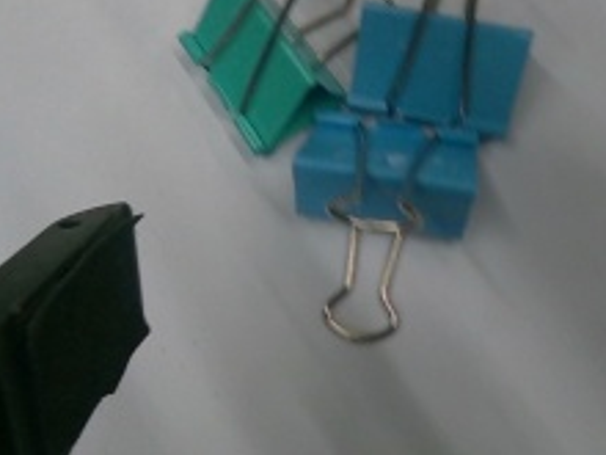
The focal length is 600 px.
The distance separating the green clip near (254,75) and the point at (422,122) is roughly 0.04 meters.
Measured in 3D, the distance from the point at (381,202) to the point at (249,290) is 0.04 meters.
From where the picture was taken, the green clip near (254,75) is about 0.15 meters away.
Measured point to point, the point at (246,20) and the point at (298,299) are 0.07 meters apart.
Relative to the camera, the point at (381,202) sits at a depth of 0.14 meters.
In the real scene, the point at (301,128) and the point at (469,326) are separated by 0.07 meters, point to point.
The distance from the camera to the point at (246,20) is 0.15 meters.
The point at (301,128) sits 0.16 meters from the camera.
